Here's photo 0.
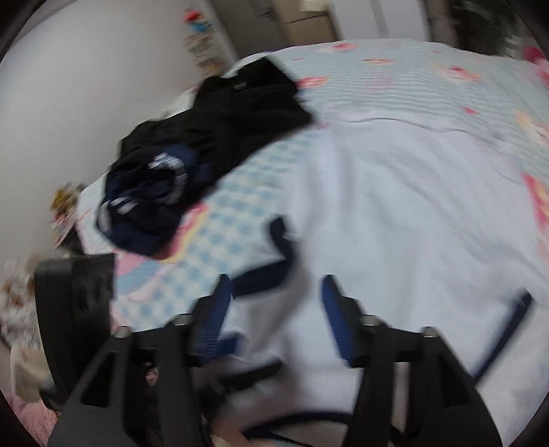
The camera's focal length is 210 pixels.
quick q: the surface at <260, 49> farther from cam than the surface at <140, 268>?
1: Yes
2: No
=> 1
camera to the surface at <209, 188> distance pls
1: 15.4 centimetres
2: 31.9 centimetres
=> 2
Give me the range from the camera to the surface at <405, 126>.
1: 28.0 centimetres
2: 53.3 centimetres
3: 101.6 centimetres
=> 1
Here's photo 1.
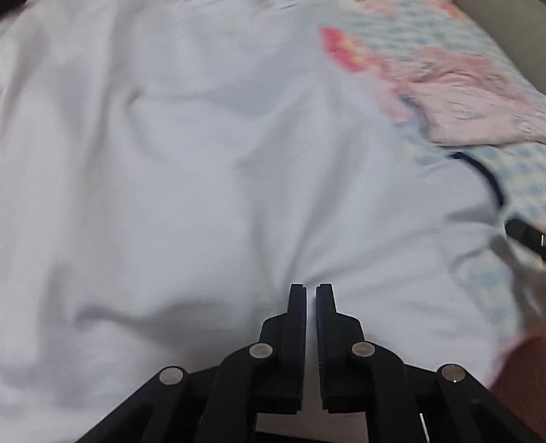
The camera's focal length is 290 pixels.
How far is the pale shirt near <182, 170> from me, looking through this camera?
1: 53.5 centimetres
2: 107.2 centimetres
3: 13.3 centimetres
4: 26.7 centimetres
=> 3
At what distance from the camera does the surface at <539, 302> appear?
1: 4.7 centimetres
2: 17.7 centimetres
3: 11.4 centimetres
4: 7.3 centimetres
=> 2
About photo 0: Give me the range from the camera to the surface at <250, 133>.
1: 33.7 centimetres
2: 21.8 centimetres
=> 1
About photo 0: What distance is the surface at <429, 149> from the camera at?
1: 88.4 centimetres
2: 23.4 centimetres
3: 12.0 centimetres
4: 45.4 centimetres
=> 2
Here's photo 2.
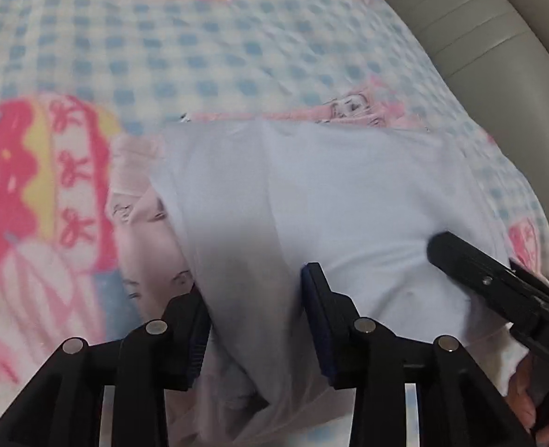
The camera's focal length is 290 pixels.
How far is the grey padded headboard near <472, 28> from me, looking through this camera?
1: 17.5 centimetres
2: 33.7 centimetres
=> 2
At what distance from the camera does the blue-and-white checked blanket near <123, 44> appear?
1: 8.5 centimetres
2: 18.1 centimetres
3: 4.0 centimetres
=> 2
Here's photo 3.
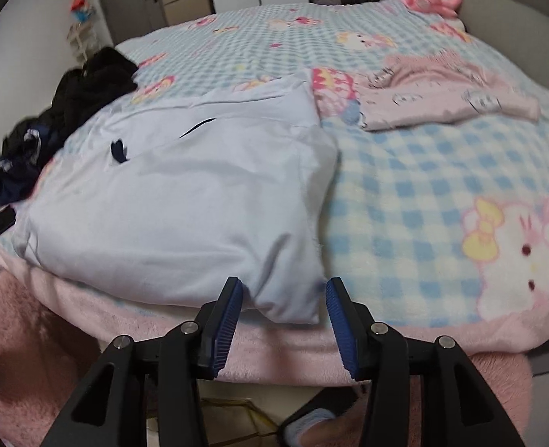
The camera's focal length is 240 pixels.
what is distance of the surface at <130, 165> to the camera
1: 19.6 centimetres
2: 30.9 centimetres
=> 1
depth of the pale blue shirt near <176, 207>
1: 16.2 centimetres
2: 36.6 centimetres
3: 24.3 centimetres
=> 1
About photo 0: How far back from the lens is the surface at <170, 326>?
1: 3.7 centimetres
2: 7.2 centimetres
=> 2
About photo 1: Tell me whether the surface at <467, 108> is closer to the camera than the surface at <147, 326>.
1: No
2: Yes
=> 1
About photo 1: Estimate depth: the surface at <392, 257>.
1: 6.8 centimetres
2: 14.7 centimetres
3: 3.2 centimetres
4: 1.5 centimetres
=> 2
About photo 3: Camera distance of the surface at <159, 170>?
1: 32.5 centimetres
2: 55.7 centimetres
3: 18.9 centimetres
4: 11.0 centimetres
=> 3
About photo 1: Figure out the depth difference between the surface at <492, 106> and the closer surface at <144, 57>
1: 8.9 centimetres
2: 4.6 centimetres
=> 1
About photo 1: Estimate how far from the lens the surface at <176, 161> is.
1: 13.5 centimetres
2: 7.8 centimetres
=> 1
